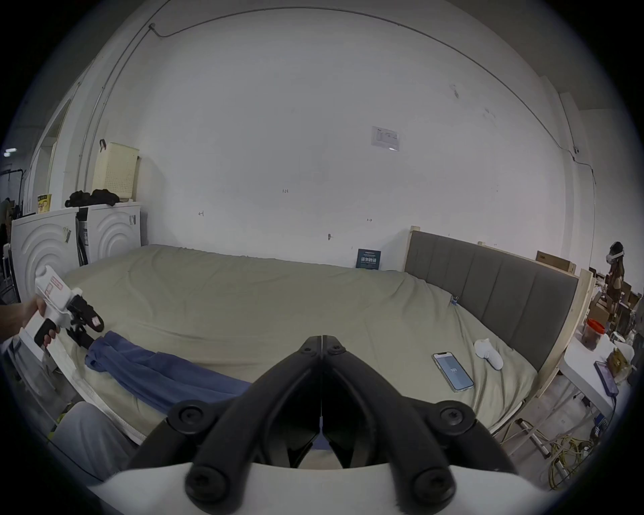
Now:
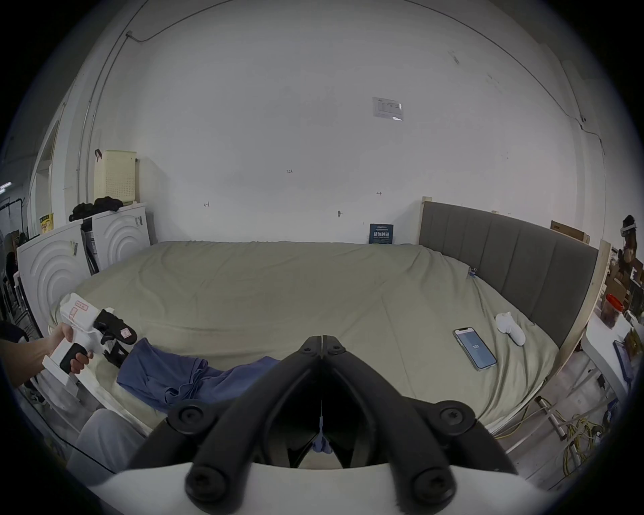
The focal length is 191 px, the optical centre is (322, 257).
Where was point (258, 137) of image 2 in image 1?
[259, 154]
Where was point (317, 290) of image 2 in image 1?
[303, 309]
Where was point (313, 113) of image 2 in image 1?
[314, 136]
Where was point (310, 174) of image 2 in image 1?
[305, 196]
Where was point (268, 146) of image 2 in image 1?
[267, 163]
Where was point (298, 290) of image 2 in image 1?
[285, 308]
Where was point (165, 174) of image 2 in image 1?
[164, 177]
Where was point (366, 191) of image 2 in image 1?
[357, 217]
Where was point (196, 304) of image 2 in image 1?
[185, 311]
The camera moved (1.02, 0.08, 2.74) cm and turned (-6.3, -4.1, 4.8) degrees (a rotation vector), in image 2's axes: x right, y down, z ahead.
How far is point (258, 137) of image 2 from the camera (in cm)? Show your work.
Match in image 1: (259, 154)
Lens distortion: too large to triangulate
Depth ≈ 108.8 cm
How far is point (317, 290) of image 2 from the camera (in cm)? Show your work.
Match in image 1: (303, 309)
Lens distortion: small
Without the rotation = (303, 309) rotated by (6.3, 4.1, -4.8) degrees = (320, 288)
Parallax in x = 320 - 317 = 3 px, too small to triangulate
Depth ≈ 59.0 cm
